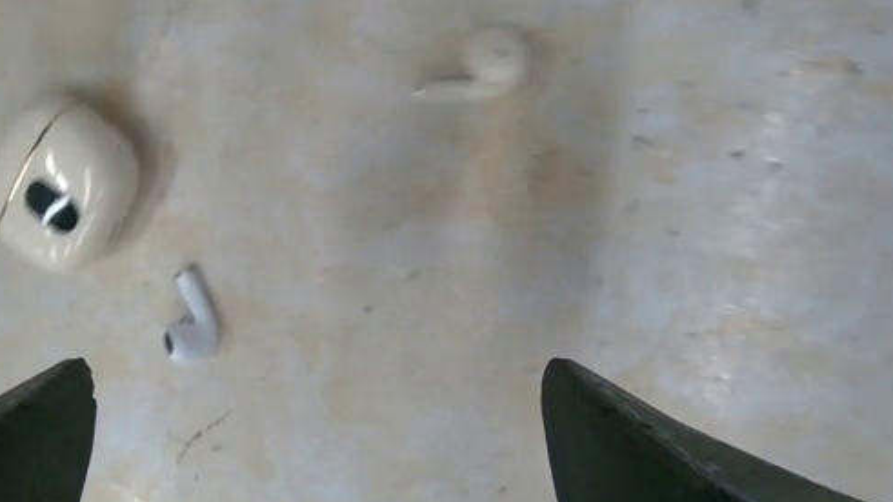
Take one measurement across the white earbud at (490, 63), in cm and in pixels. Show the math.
Real span ≈ 2.5 cm
Edges: (454, 101), (518, 35)
Apparent span = √((518 − 454)² + (101 − 35)²) = 92 px
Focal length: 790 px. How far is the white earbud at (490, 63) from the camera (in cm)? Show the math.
Depth = focal length × real span ÷ apparent span = 790 × 2.5 ÷ 92 = 21.5 cm
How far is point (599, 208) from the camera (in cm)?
21.9
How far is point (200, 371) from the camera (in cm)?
27.1
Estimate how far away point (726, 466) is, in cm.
9.4
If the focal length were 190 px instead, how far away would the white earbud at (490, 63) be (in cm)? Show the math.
Depth = focal length × real span ÷ apparent span = 190 × 2.5 ÷ 92 = 5.2 cm
